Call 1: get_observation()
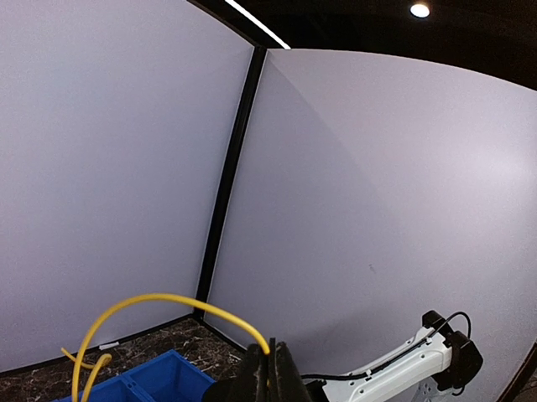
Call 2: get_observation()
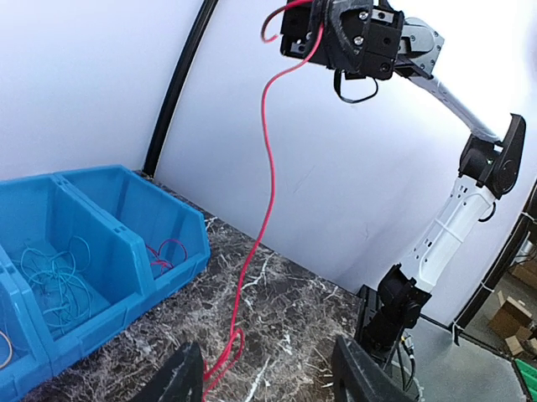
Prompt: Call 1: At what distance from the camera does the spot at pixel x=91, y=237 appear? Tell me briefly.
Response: I'd estimate 23 inches.

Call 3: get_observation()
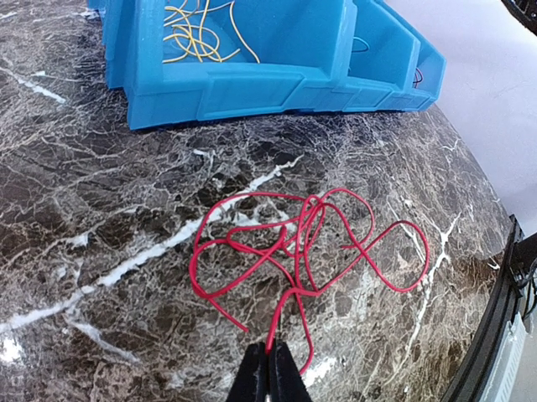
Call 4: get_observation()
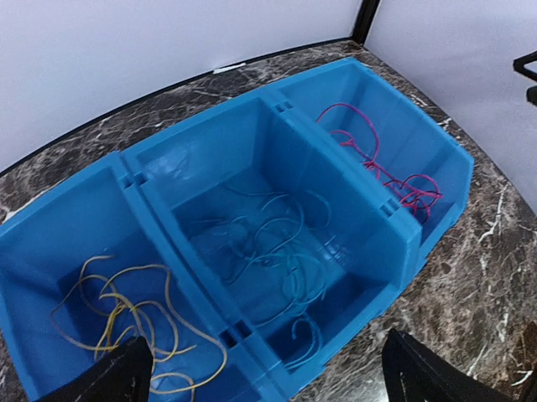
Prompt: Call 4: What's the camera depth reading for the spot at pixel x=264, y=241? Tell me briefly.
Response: About 12 inches from the camera.

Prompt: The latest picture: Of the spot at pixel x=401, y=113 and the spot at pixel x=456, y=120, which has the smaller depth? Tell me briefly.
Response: Looks like the spot at pixel x=401, y=113.

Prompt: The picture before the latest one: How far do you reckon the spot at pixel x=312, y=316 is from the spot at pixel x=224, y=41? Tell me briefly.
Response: It's about 10 inches.

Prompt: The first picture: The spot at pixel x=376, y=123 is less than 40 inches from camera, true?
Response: yes

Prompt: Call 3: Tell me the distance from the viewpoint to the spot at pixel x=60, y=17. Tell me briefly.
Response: It's about 8 inches away.

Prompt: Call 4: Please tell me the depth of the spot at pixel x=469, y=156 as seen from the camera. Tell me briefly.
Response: Maybe 10 inches.

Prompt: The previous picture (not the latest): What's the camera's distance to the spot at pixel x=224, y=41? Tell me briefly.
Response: I'd say 10 inches.

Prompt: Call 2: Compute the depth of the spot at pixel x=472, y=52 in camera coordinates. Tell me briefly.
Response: It's roughly 19 inches from the lens.

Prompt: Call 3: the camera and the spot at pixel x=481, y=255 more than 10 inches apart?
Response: yes

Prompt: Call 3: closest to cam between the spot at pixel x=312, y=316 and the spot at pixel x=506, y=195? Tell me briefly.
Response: The spot at pixel x=312, y=316 is nearer the lens.

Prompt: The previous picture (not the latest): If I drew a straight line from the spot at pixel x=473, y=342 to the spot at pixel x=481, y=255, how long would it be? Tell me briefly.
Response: Straight line: 6 inches.

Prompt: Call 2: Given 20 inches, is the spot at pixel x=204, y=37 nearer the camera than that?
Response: no

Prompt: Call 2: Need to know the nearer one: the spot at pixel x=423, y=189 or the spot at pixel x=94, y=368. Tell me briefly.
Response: It's the spot at pixel x=94, y=368.

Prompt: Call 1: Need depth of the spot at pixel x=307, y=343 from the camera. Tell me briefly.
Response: It's roughly 31 inches from the lens.

